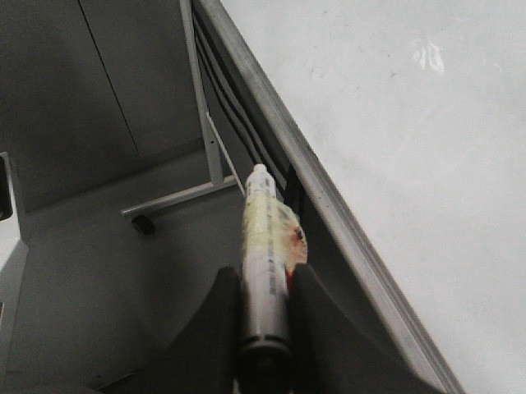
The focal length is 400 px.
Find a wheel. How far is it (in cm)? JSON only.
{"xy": [144, 224], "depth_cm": 125.8}
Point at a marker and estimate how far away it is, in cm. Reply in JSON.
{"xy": [265, 238], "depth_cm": 12.2}
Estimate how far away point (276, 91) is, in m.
0.341
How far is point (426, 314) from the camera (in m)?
0.228
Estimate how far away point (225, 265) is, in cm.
120.3
